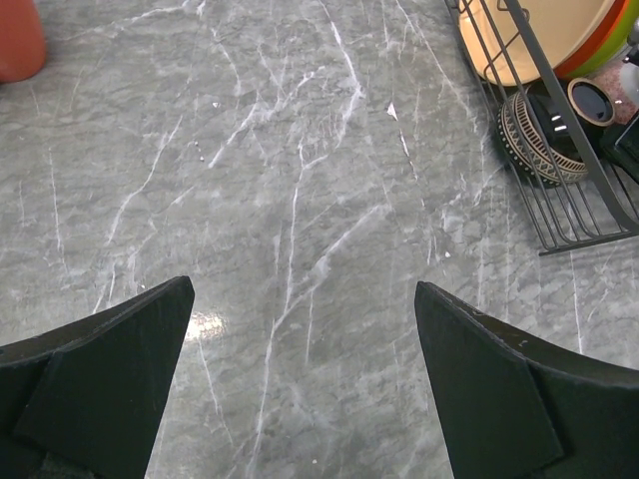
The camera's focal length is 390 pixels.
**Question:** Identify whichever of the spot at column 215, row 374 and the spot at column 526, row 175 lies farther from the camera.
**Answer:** The spot at column 526, row 175

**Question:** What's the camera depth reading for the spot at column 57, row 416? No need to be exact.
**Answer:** 7 centimetres

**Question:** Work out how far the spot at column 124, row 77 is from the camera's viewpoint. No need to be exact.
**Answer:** 35 centimetres

